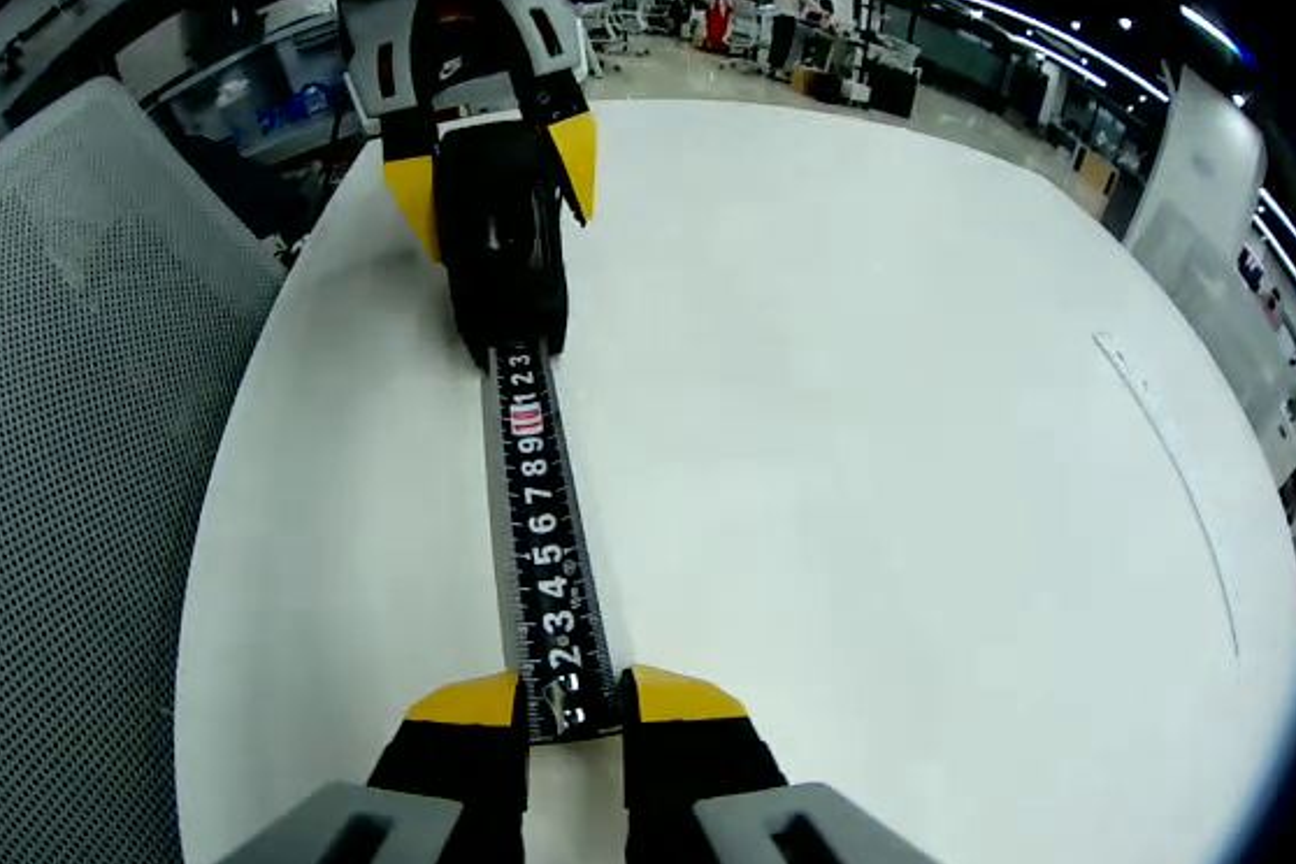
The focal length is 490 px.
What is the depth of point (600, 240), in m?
0.260
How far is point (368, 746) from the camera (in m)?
0.114
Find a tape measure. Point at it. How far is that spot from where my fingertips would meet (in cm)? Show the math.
Where the fingertips would meet: pixel (592, 666), depth ≈ 12.5 cm
Tape measure: pixel (549, 593), depth ≈ 12.7 cm
Forward = object depth - fingertip depth = 12.7 - 12.5 = 0.2 cm
Right of the fingertips ≈ -1.2 cm
Down from the fingertips ≈ -2.1 cm
Total distance = √(forward² + right² + down²) = √(0.2² + (-1.2)² + (-2.1)²) = 2.4 cm
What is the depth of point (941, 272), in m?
0.248
